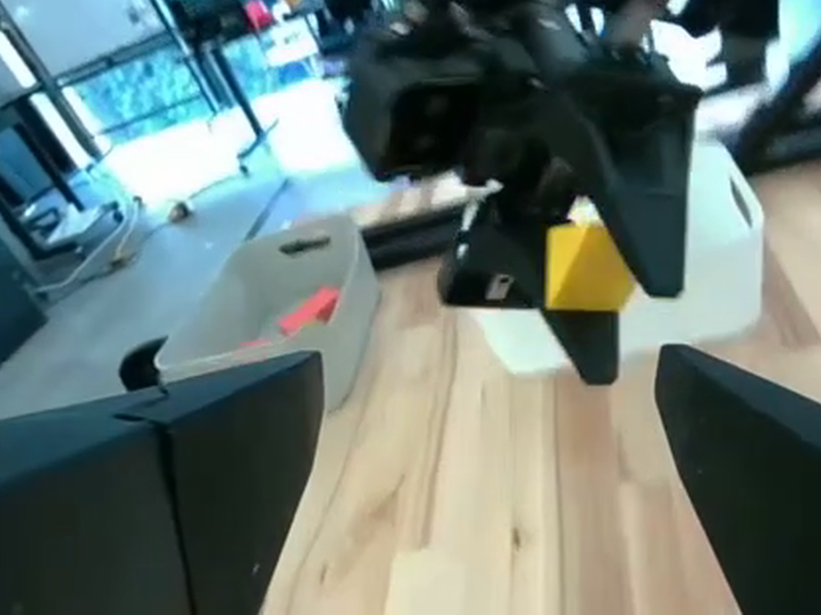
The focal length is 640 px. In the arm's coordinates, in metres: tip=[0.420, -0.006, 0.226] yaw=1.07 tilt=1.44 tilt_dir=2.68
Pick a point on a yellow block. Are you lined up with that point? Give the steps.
Yellow block: at (590, 285)
Where the gripper would land if it went straight down: below the picture
Gap right in the picture ≈ 0.030 m
Gap up in the picture ≈ 0.119 m
Picture right, in the arm's axes = (cos(yaw), sin(yaw)) = (cos(1.07), sin(1.07)) = (0.480, 0.877)
Picture up, in the arm's axes = (-sin(yaw), cos(yaw)) = (-0.877, 0.480)
Move = gap right · picture right + gap up · picture up = 0.030 · (0.480, 0.877) + 0.119 · (-0.877, 0.480) = (-0.090, 0.083) m
Target = tip + move = (0.420, -0.006) + (-0.090, 0.083) = (0.330, 0.077) m
Distance to move = √((-0.090)² + 0.083²) = 0.122 m
Lined up (within 0.02 m)? 0.122 ≥ 0.02, so no
